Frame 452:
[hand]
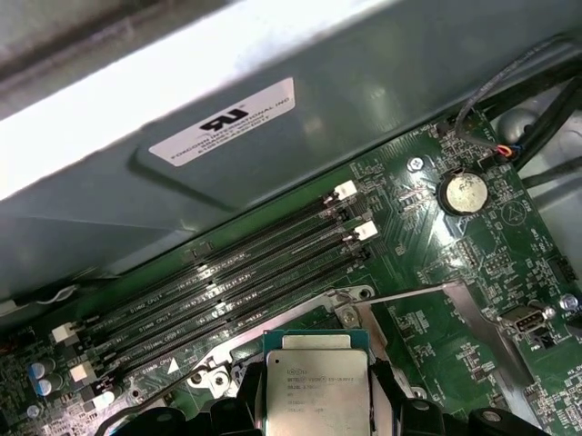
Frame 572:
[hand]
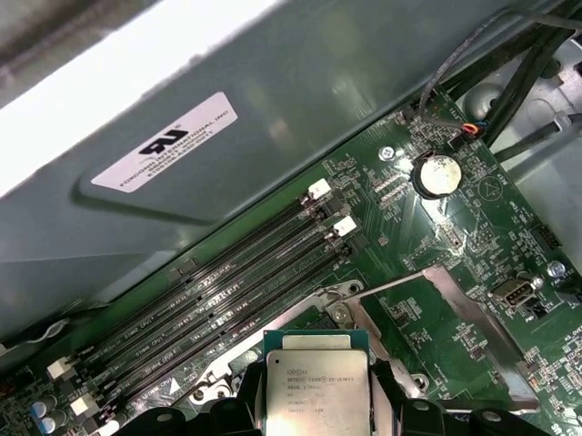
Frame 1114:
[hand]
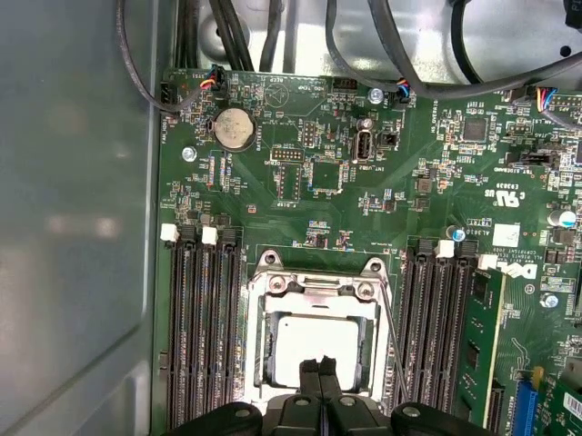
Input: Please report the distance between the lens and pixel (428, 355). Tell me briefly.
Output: Measured from the camera, pixel (428, 355) is 19.0 centimeters away.
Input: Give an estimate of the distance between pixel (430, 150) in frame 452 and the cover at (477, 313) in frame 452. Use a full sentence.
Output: A string stretched from pixel (430, 150) in frame 452 to the cover at (477, 313) in frame 452 would measure 8.5 centimeters.
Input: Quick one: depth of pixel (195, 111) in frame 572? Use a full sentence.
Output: Pixel (195, 111) in frame 572 lies at roughly 6.7 centimeters from the camera.
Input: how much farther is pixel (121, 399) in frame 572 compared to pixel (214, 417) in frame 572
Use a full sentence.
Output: The front-to-back separation from pixel (214, 417) in frame 572 back to pixel (121, 399) in frame 572 is 6.9 centimeters.
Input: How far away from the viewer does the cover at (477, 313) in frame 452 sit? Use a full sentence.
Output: From where the picture was taken, the cover at (477, 313) in frame 452 is about 17.7 centimeters away.
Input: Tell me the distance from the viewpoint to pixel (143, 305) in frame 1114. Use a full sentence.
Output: From where the picture was taken, pixel (143, 305) in frame 1114 is about 19.0 centimeters away.
